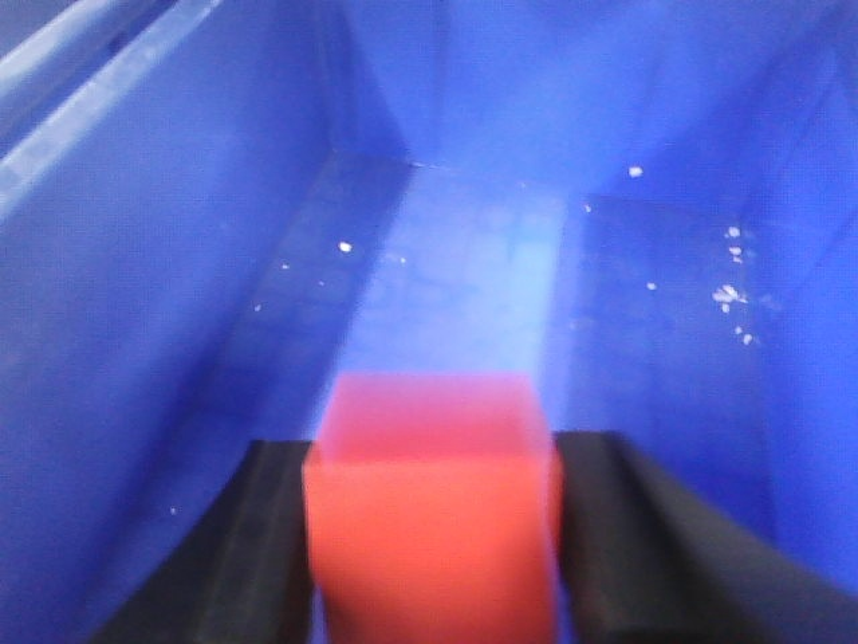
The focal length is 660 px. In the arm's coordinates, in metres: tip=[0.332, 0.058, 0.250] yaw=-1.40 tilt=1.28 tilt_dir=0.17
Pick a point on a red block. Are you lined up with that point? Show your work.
Red block: pixel (433, 475)
Where the gripper would land, going straight down: (428, 465)
Gap right in the picture ≈ 0.000 m
Gap up in the picture ≈ -0.019 m
Picture right, in the arm's axes = (cos(yaw), sin(yaw)) = (cos(-1.40), sin(-1.40)) = (0.170, -0.985)
Picture up, in the arm's axes = (-sin(yaw), cos(yaw)) = (0.985, 0.170)
Move = gap right × picture right + gap up × picture up = 0.000 × (0.170, -0.985) + (-0.019) × (0.985, 0.170) = (-0.019, -0.003) m
Goal = tip + move = (0.332, 0.058) + (-0.019, -0.003) = (0.313, 0.055) m
Length of the move = √((-0.019)² + (-0.003)²) = 0.019 m
Lined up (within 0.02 m)? 0.019 < 0.02, so yes
